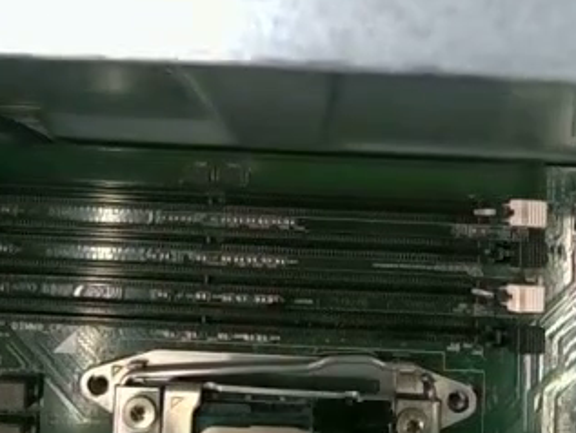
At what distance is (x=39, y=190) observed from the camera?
0.193 meters

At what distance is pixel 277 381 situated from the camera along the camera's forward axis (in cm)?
19.0

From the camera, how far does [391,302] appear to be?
19.0 cm

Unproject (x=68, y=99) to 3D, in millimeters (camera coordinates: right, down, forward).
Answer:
(-49, -26, 162)

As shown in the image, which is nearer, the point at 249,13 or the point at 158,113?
the point at 249,13

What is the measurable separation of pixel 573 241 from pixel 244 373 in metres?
0.094

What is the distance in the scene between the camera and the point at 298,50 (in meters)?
0.044

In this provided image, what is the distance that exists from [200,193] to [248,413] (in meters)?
0.058

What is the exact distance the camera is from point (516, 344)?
0.175m

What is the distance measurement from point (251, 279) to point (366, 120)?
64 millimetres

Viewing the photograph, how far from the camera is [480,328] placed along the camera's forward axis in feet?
0.620

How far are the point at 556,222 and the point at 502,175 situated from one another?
0.064ft

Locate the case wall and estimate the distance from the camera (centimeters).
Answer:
[309,20], 4.4 centimeters

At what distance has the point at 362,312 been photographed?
191 millimetres

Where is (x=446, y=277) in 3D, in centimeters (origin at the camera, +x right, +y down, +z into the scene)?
(4.1, 1.6, 18.9)

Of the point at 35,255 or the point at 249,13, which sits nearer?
the point at 249,13

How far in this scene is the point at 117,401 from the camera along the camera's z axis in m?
0.189
